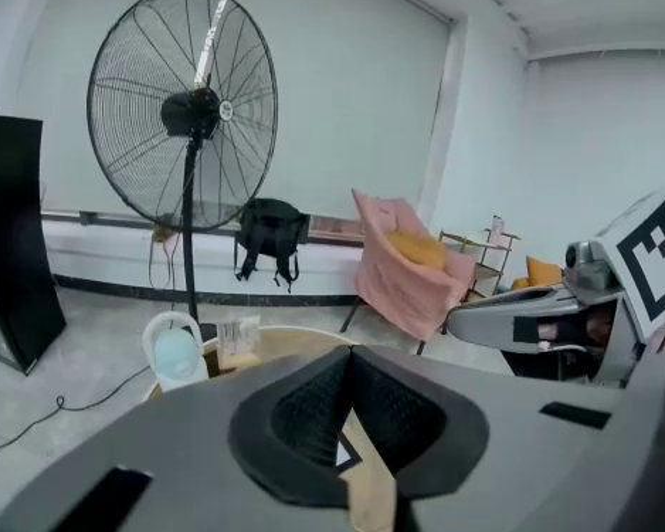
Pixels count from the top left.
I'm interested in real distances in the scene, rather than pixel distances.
Prompt: how far between pixel [424, 230] and pixel [348, 240]
Response: 2.0 ft.

Prompt: how far between pixel [322, 301] and pixel [311, 162]
Response: 3.2 ft.

Prompt: how far between pixel [481, 74] and pixel [426, 156]
Response: 2.9 ft.

Prompt: Report the depth value at pixel [426, 156].
Response: 4.9 ft.

Prompt: Find the depth of pixel [481, 74].
Response: 3.6 ft.

Prompt: Checking: how far is pixel [302, 149] from my camera right now?
Response: 4.2 ft.

